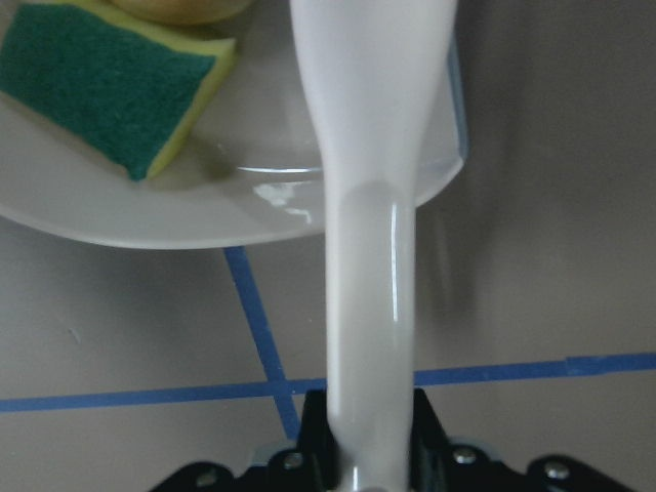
The camera is separated from pixel (577, 38) by 15.5 cm.
Pixel (524, 128) appears at a camera distance of 17.0 cm.
Between pixel (179, 380) and pixel (524, 128), the distance is 20.2 cm.
Seen from the camera, of pixel (516, 345) and pixel (69, 346) the further one is pixel (69, 346).
Pixel (155, 433) appears at a camera distance of 27.2 cm.
Looking through the camera, pixel (179, 380) is about 25.0 cm away.
From the lens, pixel (555, 139) is about 17.1 cm away.
